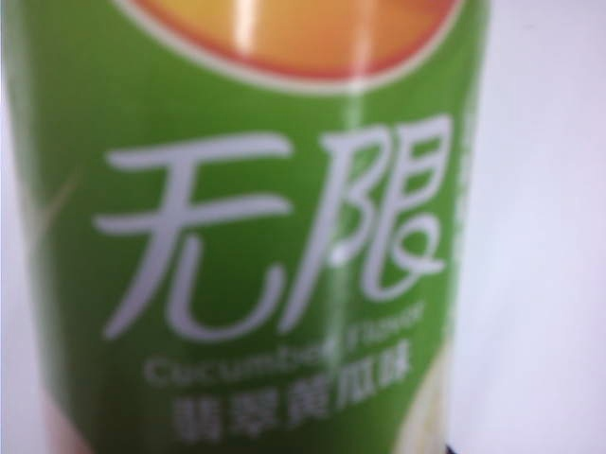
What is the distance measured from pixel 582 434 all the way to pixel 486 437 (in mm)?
40

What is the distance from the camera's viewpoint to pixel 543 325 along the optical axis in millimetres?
153

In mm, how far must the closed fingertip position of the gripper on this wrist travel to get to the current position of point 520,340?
102

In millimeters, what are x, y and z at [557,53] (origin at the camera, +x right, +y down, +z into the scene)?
(80, -57, 140)

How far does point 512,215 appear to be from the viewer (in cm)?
14.6

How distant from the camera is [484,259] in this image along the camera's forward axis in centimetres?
14.7

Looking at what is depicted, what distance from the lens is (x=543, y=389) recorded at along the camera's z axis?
156 mm

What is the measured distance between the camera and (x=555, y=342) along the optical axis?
0.508ft

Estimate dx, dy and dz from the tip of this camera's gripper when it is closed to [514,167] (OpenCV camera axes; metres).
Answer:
(0.077, -0.058, 0.049)

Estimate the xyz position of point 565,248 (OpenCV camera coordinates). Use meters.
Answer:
(0.089, 0.007, 0.150)

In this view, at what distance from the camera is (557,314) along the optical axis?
15.3 centimetres

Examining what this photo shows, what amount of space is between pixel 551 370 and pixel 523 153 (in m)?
0.08

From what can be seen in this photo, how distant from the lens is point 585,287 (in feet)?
0.50

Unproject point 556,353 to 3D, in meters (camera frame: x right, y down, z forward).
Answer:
(0.088, 0.045, 0.155)

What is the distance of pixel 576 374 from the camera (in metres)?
0.16

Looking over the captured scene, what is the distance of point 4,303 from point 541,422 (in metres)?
0.18

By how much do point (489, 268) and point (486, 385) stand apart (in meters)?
0.04

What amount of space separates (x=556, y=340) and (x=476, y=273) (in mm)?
41

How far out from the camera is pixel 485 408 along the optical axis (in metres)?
0.15

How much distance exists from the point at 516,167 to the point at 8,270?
161 millimetres
